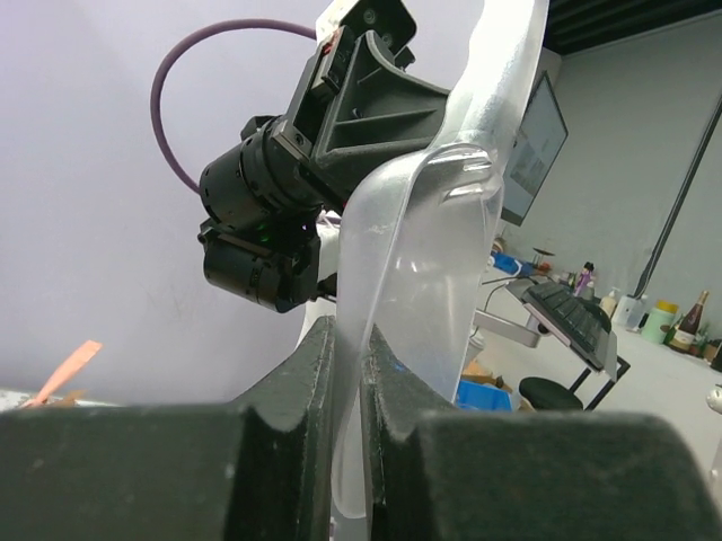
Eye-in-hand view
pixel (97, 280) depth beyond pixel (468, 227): 60.0 cm
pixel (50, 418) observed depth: 3.3 cm
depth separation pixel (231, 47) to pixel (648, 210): 202.5 cm
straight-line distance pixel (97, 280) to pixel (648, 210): 305.1 cm
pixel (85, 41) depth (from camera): 66.7 cm
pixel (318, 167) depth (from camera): 20.4 cm
